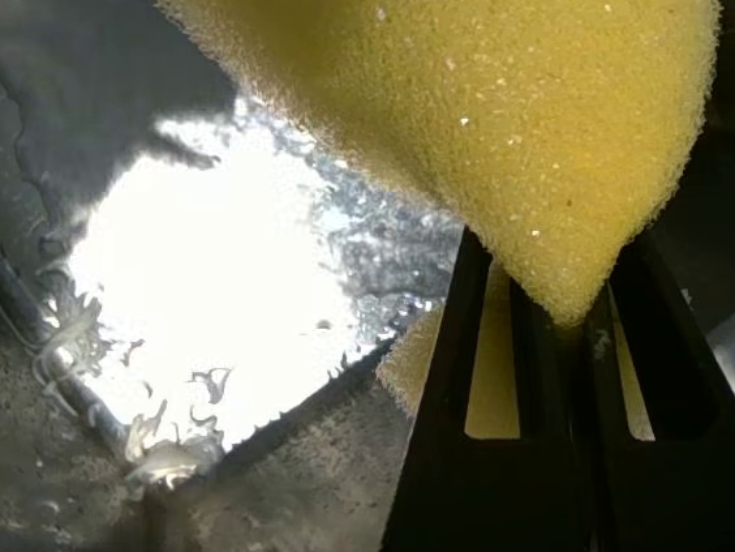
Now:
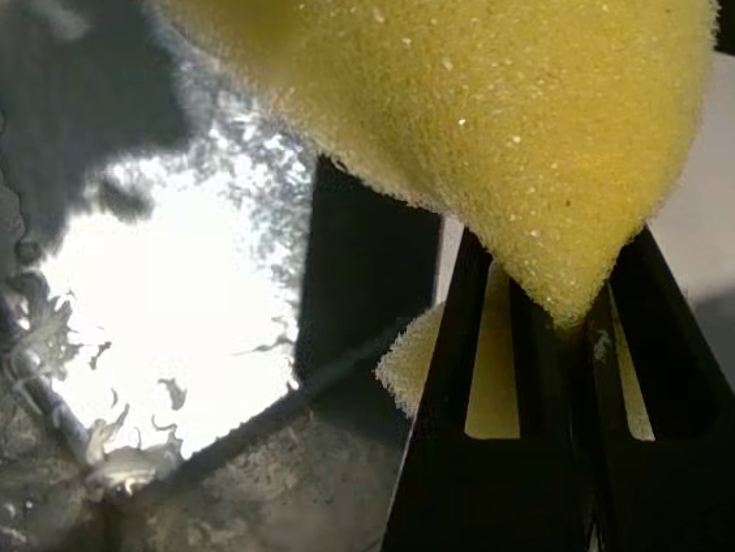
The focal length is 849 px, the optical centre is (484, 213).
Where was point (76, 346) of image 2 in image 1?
[108, 343]
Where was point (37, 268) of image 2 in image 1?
[62, 264]
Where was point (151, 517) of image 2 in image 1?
[194, 512]
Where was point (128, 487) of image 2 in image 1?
[169, 482]
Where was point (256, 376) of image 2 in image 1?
[294, 365]
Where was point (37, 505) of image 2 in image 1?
[78, 503]
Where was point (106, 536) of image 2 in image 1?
[148, 532]
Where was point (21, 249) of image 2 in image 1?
[45, 246]
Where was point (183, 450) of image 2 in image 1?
[223, 443]
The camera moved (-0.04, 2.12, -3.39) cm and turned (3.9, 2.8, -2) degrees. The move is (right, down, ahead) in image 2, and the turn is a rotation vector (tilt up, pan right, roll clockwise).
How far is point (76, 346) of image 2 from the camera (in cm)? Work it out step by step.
Match in image 1: (108, 343)
Lens distortion: small
Corrected for the turn = (108, 343) rotated by (-3.9, -2.8, 2) degrees = (47, 392)
Parallax in y = 392 - 346 = 46 px
Pixels from centre = 392 - 213 = 179 px
Depth = (focal length * move down - pixels from centre * move ahead) / parallax = (849 * 2.12 - 179 * (-3.39)) / 46 = (1799.88 - (-606.81)) / 46 = 2406.69 / 46 = 52.3 cm
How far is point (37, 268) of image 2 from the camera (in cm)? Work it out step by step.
Match in image 1: (62, 264)
Lens distortion: small
Corrected for the turn = (62, 264) rotated by (-3.9, -2.8, 2) degrees = (4, 308)
Parallax in y = 308 - 268 = 40 px
Pixels from centre = 308 - 213 = 95 px
Depth = (focal length * move down - pixels from centre * move ahead) / parallax = (849 * 2.12 - 95 * (-3.39)) / 40 = (1799.88 - (-322.05)) / 40 = 2121.93 / 40 = 53.0 cm
